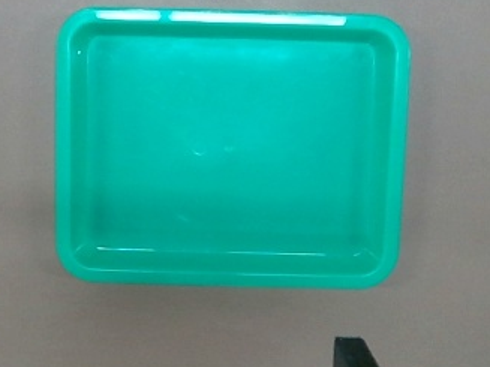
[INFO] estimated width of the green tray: 33 cm
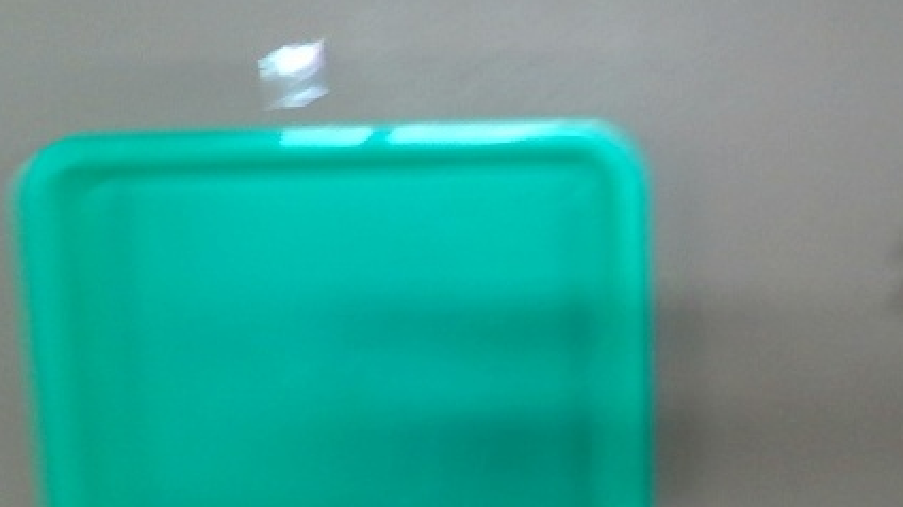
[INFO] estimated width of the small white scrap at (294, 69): 3 cm
